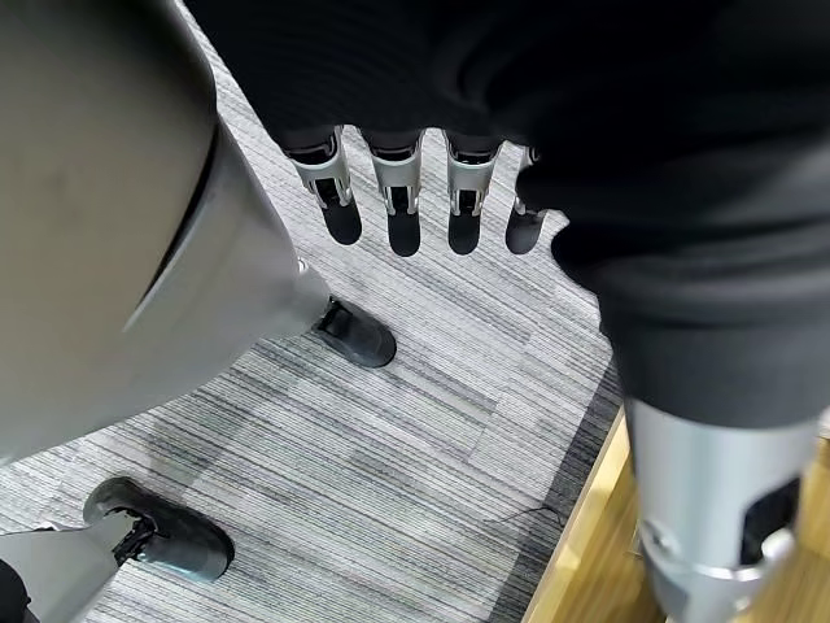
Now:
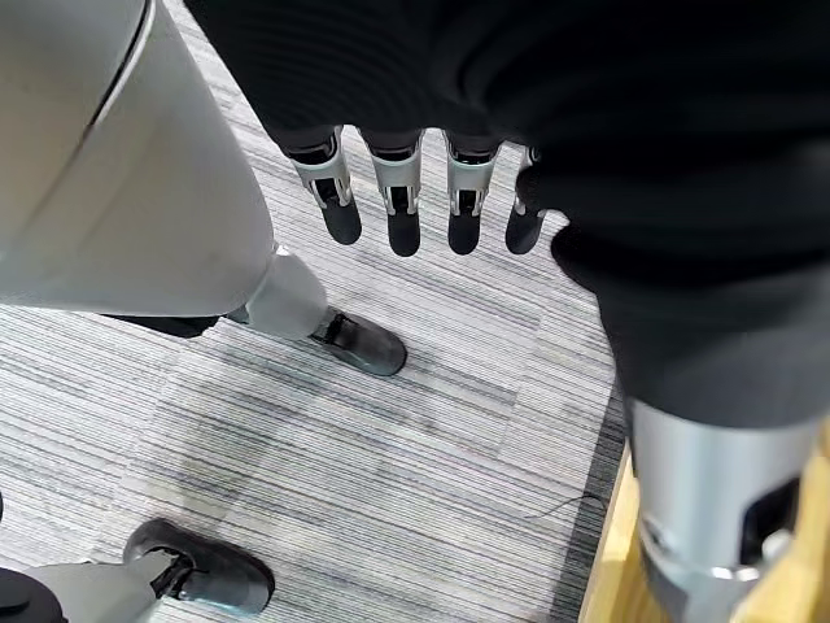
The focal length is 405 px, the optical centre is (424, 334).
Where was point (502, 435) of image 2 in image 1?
[476, 441]
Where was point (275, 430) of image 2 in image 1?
[254, 405]
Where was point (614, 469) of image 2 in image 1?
[574, 485]
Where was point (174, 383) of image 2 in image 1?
hidden
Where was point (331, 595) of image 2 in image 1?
[288, 570]
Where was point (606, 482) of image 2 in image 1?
[565, 497]
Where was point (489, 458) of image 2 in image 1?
[460, 461]
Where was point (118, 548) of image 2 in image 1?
[78, 500]
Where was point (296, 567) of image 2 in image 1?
[257, 541]
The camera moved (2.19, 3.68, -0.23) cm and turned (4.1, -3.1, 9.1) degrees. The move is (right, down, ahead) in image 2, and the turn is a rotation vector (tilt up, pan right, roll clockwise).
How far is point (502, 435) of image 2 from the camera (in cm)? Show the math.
Same point in image 1: (476, 441)
Lens distortion: small
With the camera's turn undone = (476, 441) rotated by (-4.1, 3.1, -9.1) degrees = (519, 462)
Disparity in y = 462 - 435 = 27 px
Pixels from centre = 462 - 334 = 128 px
Depth = (focal length · move down - pixels from centre · move ahead) / disparity = (405 · 3.68 - 128 · (-0.23)) / 27 = (1490.4 - (-29.44)) / 27 = 1519.84 / 27 = 56.3 cm
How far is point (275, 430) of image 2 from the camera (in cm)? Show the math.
Same point in image 1: (254, 405)
Lens distortion: small
With the camera's turn undone = (254, 405) rotated by (-4.1, 3.1, -9.1) degrees = (292, 458)
Disparity in y = 458 - 430 = 28 px
Pixels from centre = 458 - 334 = 124 px
Depth = (focal length · move down - pixels from centre · move ahead) / disparity = (405 · 3.68 - 124 · (-0.23)) / 28 = (1490.4 - (-28.52)) / 28 = 1518.92 / 28 = 54.2 cm
